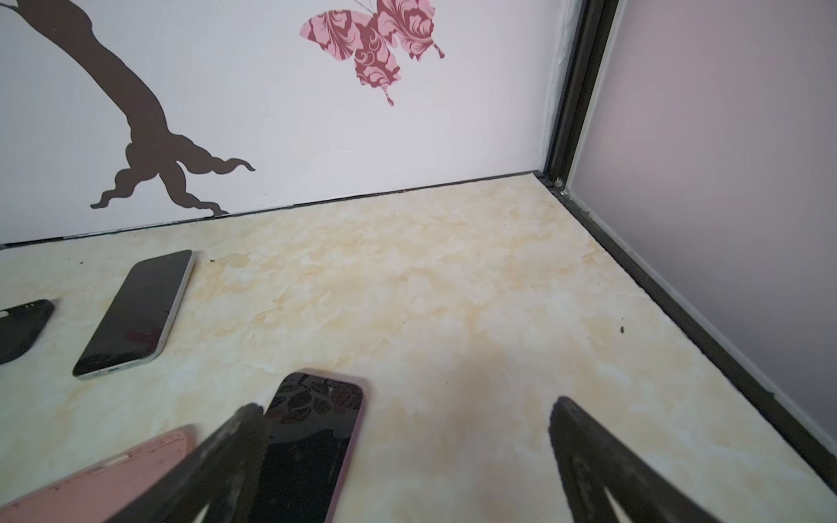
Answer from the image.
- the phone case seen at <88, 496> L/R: left
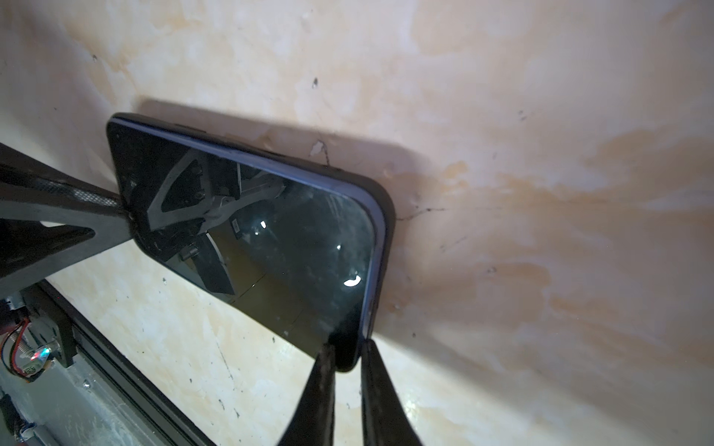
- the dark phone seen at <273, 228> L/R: left
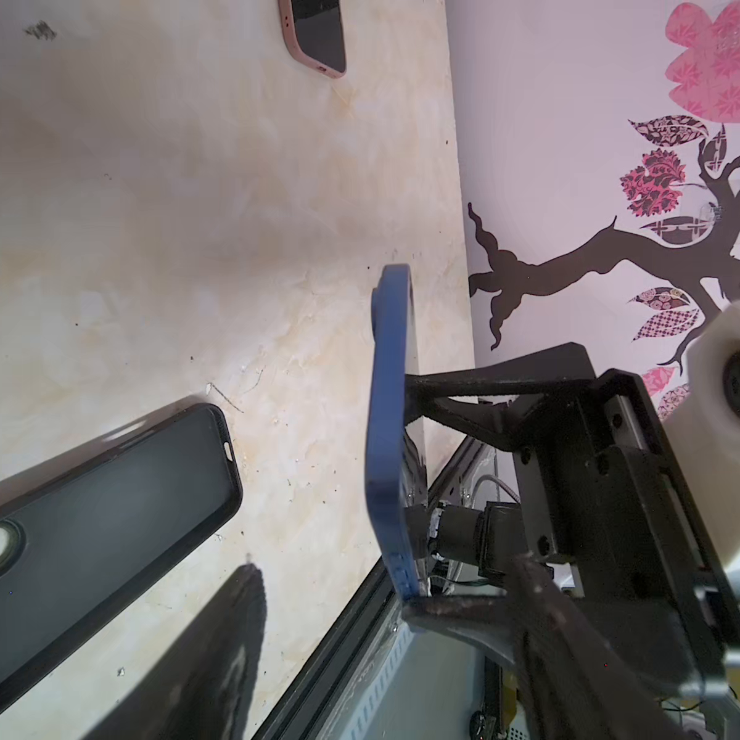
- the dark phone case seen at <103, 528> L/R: left
